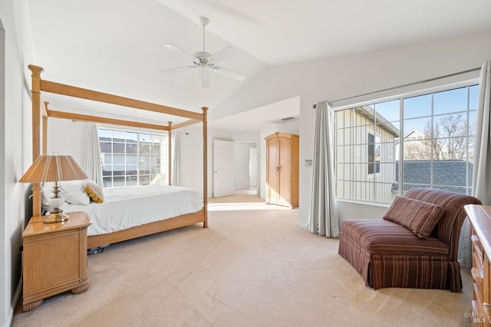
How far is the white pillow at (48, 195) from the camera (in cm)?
242.6
